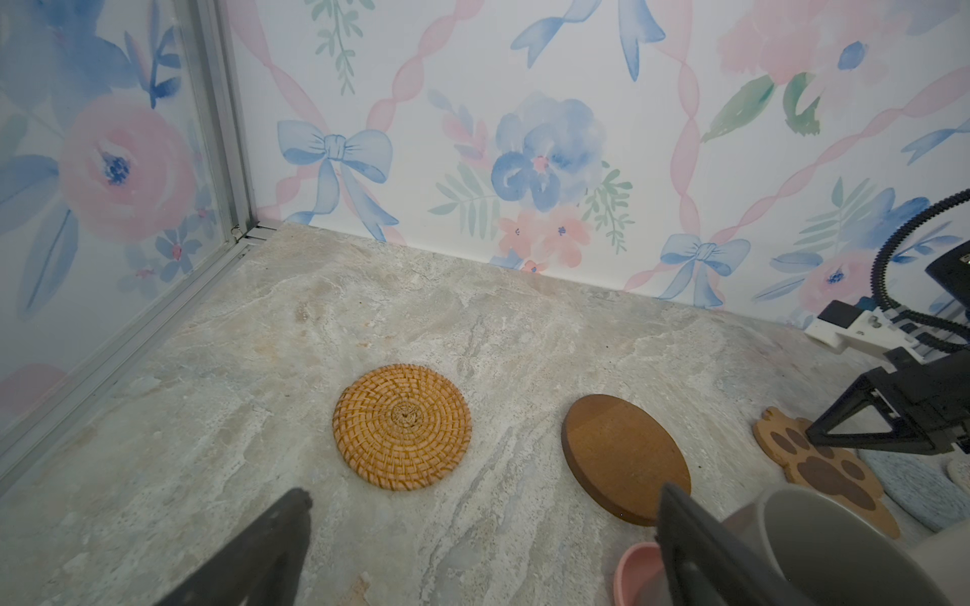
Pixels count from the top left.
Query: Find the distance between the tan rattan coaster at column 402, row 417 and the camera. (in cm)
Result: 27.3 cm
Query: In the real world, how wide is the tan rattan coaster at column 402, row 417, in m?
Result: 0.104 m
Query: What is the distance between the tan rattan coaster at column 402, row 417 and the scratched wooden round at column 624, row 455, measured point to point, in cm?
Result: 18.7 cm
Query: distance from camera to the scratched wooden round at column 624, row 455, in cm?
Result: 28.5 cm
